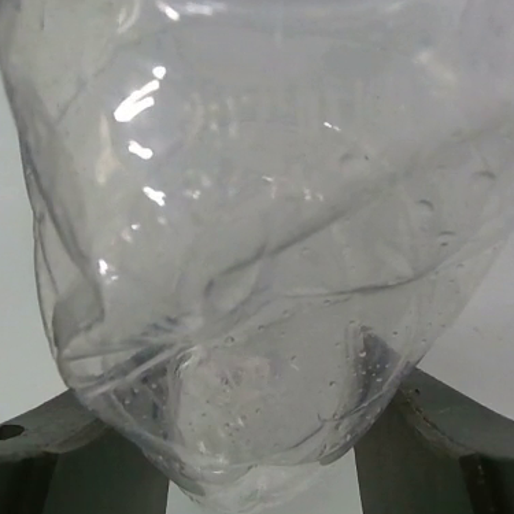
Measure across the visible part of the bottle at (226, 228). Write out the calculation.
True span ≈ 29.6 cm
Opposite edges: (34, 228), (511, 228)
Span in the image = 511 - 34 = 477 px
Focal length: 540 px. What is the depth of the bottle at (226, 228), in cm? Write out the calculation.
Depth = focal length · true span / span in the image = 540 · 29.6 / 477 = 33.5 cm
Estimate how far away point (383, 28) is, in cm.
38.3
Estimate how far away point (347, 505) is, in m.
0.286
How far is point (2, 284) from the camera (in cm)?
27.5
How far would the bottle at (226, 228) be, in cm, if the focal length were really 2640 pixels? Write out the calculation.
Depth = focal length · true span / span in the image = 2640 · 29.6 / 477 = 163.8 cm
